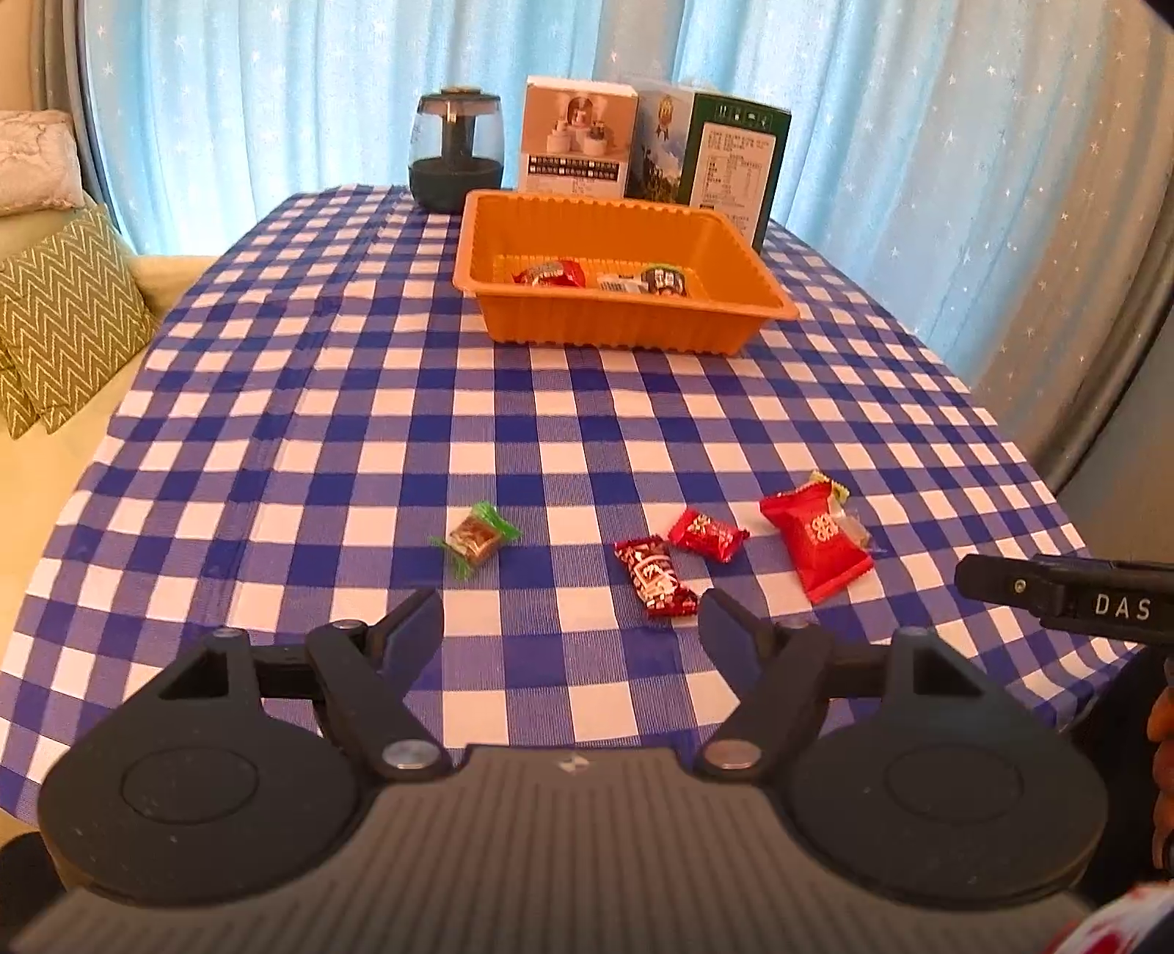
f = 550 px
Query: open gripper how much for the dark red snack packet at [658, 584] in millimeters? Roughly is fine. Reply in plain English.
Result: 23mm
Query: The dark red snack packet at [658, 584] or the orange plastic tray, which one's closer? Reply in plain English.
Result: The dark red snack packet is in front.
